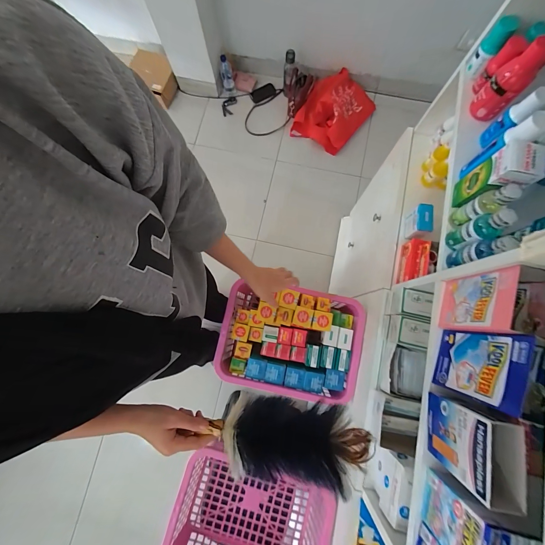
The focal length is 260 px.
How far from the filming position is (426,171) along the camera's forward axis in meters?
0.746

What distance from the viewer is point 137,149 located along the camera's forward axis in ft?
0.702

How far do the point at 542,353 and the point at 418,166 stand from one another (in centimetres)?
60.7

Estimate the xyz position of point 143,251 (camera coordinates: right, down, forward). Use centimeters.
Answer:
(-12.8, -2.1, 26.0)

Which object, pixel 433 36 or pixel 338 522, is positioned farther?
pixel 433 36

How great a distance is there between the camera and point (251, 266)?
53.5 centimetres

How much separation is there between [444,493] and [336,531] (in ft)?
1.725

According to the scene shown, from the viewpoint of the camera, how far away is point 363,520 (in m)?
0.593

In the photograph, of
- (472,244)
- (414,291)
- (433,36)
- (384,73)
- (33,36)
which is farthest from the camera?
(384,73)

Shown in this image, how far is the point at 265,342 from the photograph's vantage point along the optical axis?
0.792 metres

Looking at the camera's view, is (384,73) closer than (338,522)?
No

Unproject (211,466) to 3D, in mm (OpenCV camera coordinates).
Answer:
(-194, 616, 829)

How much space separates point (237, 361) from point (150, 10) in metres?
1.655

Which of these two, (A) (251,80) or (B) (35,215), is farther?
(A) (251,80)

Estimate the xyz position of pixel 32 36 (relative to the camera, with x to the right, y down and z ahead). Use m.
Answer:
(-0.132, -0.130, 0.144)

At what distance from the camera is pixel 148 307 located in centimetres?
28.6

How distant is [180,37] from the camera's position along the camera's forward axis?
133.5 cm

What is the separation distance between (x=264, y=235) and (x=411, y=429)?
1.088 m

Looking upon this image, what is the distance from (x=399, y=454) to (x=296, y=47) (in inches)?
75.25

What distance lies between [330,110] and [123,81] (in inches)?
58.86

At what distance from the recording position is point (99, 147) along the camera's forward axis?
0.597 ft

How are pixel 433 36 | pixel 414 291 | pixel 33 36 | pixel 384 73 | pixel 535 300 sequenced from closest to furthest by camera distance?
pixel 33 36 → pixel 535 300 → pixel 414 291 → pixel 433 36 → pixel 384 73

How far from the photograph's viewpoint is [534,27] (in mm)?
470
